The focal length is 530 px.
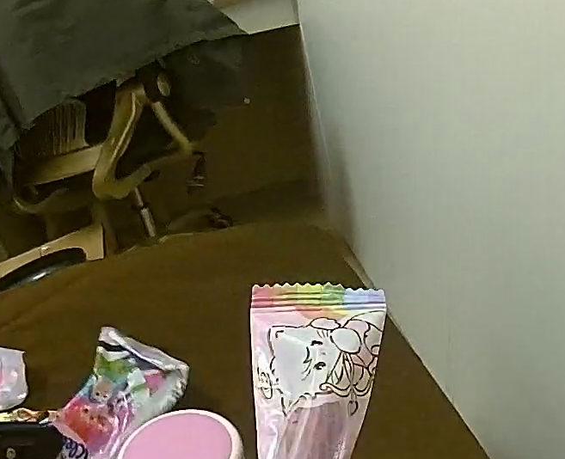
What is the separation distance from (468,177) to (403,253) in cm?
37.3

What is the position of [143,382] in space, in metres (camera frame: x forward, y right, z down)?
(0.277, -0.077, 0.081)

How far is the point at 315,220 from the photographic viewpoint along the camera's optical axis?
5.400ft

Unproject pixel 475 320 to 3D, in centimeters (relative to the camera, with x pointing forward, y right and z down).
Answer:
(66.3, 25.5, 11.2)

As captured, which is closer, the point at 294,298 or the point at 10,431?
the point at 294,298

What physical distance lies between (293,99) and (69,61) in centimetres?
85.5

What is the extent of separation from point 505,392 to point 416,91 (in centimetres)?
40.4

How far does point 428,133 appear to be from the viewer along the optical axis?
26.81 inches

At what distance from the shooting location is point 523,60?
1.334 ft

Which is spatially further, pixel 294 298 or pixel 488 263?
pixel 488 263

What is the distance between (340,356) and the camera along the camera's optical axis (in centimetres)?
12.7

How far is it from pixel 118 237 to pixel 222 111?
542 millimetres

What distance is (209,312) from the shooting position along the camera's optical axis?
15.19 inches

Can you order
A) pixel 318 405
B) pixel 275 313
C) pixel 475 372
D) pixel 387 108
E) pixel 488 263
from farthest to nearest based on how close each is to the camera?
pixel 387 108 > pixel 475 372 > pixel 488 263 > pixel 275 313 > pixel 318 405

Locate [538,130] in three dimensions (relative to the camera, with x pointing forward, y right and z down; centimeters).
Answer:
(41.5, 21.4, -9.5)

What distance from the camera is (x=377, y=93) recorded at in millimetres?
853

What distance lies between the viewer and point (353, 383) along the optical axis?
0.122 meters

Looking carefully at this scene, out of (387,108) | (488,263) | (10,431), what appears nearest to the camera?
(10,431)

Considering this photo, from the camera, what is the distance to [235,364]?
0.328m

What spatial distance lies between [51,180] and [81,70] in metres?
0.293

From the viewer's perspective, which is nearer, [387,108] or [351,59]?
[387,108]

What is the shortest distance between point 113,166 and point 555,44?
2.894ft

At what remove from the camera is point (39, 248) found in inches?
43.61
